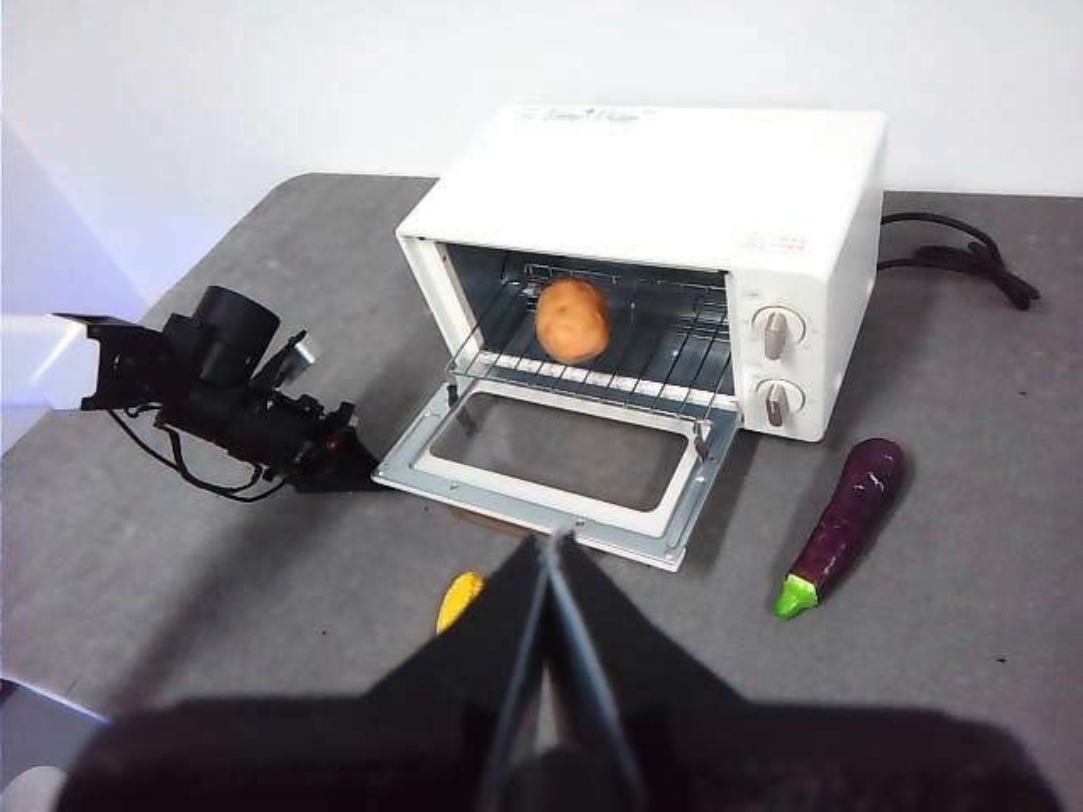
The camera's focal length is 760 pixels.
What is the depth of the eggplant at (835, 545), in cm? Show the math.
True size ~ 15.0 cm
Opposite edges: (803, 609), (889, 441)
Apparent size = sqrt((889 - 803)**2 + (609 - 441)**2) = 189 px
Distance = focal length * true size / apparent size = 760 * 15.0 / 189 = 60.3 cm
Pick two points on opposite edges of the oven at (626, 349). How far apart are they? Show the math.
True size ~ 39.1 cm
Opposite edges: (607, 550), (650, 108)
Apparent size = sqrt((650 - 607)**2 + (550 - 108)**2) = 444 px
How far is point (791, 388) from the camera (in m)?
0.588
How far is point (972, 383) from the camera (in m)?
0.665
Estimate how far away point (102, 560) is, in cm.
73.9
